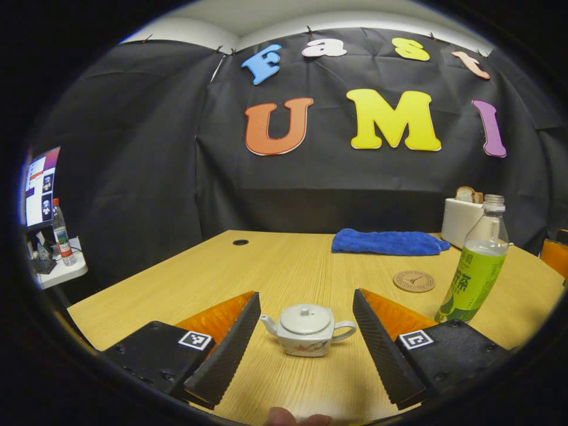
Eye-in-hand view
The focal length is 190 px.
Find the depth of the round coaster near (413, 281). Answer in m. Depth: 0.274m.
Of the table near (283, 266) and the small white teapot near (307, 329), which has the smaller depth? Should be the small white teapot.
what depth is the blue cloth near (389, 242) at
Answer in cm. It's roughly 46.4cm from the lens.
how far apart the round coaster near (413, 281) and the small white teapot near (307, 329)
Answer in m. Approximately 0.262m.
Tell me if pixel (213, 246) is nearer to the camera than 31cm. no
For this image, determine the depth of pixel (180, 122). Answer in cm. It's roughly 71.9cm from the lens.
